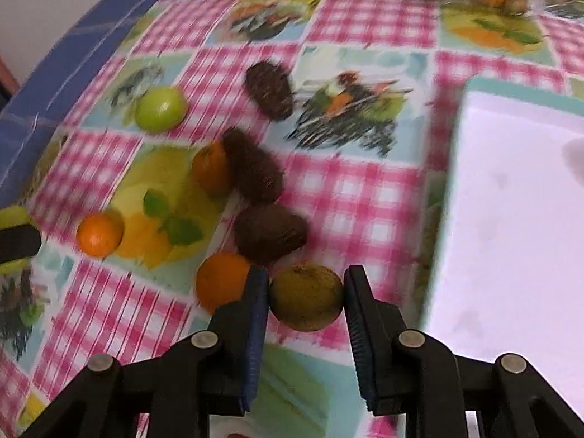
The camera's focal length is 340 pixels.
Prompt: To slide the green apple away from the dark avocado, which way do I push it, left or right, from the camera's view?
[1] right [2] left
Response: [2]

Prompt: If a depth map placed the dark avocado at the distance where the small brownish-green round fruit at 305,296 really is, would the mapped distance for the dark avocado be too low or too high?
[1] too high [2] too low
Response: [2]

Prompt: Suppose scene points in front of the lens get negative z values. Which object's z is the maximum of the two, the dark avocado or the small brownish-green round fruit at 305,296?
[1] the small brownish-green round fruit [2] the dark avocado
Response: [1]

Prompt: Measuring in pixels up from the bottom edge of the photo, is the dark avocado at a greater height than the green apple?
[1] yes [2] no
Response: [2]

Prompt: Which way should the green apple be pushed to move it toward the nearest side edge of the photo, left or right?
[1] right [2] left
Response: [2]

